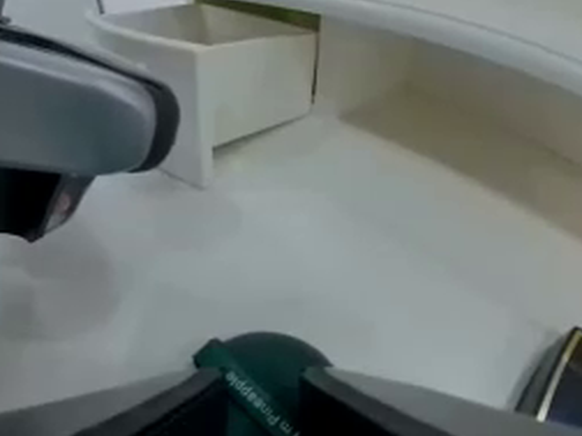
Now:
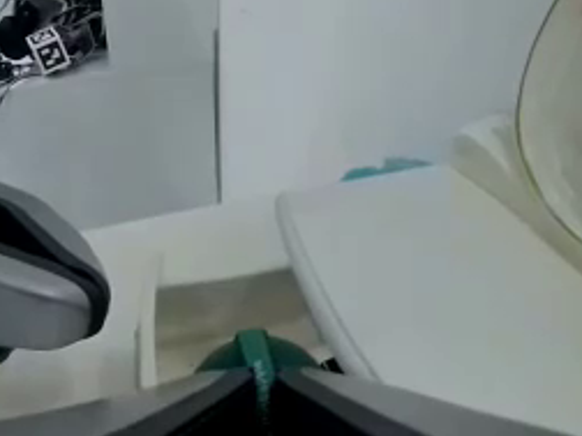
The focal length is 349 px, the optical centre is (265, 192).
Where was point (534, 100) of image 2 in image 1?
out of view
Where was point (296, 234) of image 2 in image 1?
out of view
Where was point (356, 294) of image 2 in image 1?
out of view
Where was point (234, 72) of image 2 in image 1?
out of view
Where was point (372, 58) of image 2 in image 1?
out of view
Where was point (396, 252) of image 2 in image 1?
out of view
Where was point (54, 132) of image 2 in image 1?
out of view
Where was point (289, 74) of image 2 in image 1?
out of view
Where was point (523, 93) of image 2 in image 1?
out of view
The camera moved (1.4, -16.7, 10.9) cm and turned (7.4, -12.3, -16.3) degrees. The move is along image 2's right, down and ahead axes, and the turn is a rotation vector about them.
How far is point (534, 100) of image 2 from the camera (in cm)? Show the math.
Same point in image 1: out of view, so can't triangulate
Depth by eye ≈ 14.9 cm
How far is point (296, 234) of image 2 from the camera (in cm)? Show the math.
Same point in image 1: out of view, so can't triangulate
Depth by eye ≈ 16.4 cm
